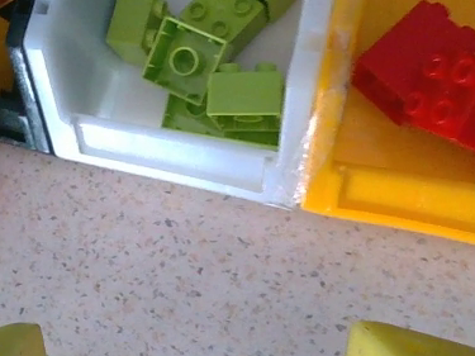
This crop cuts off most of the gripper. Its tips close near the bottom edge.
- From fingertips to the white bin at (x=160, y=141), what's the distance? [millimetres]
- 138 mm.
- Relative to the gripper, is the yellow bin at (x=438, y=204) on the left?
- No.
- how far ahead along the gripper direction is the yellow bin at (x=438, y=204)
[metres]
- 0.097 m.
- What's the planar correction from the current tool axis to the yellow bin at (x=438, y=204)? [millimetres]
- Right 96 mm, then down 26 mm.
